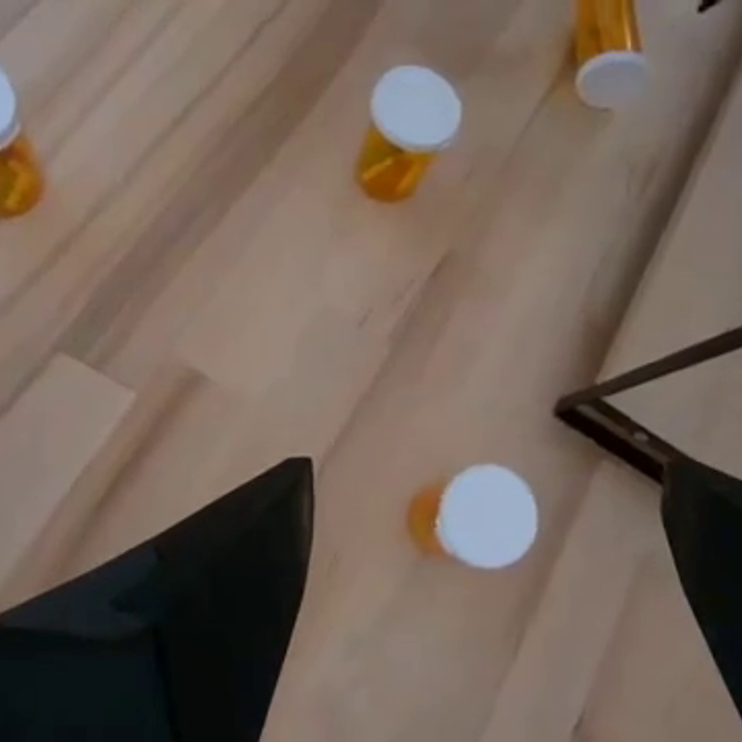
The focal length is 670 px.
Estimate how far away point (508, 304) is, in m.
0.40
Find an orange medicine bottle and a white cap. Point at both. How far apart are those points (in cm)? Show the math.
Orange medicine bottle: pixel (609, 44), depth ~ 42.3 cm
White cap: pixel (417, 102), depth ~ 33.3 cm
Gap across the image ~ 14.1 cm
Depth gap = 42.3 - 33.3 = 9.0 cm
Distance = sqrt(gap across the image**2 + depth gap**2) = sqrt(14.1**2 + 9.0**2) = 16.7 cm
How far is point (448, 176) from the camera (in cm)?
40.5
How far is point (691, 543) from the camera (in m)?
0.10
